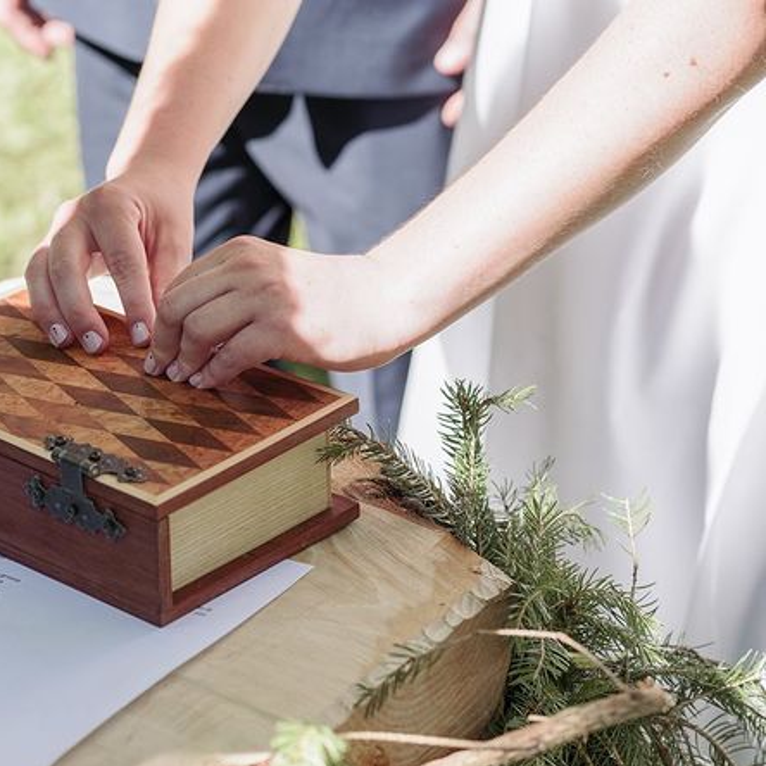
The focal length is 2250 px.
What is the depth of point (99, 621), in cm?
101.4
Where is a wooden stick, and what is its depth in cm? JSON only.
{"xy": [520, 742], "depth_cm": 86.5}
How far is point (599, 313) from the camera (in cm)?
129.8
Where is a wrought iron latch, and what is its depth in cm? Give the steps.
Position in the image: (73, 490)
Endpoints: (45, 447), (125, 527)
Apparent span = √((125 - 45)² + (527 - 447)²) = 113 px
Physical span ≈ 5.0 cm
Distance = focal length · physical span / apparent span = 2250 · 5.0 / 113 = 99.6 cm
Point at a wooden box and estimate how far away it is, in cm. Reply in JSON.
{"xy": [90, 458], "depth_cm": 100.5}
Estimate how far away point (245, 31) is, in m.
1.332
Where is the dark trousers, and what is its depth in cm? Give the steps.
Position in the image: (294, 176)
Endpoints: (76, 59), (394, 228)
Apparent span = √((394 - 76)² + (228 - 59)²) = 360 px
Physical span ≈ 24.5 cm
Distance = focal length · physical span / apparent span = 2250 · 24.5 / 360 = 153.1 cm
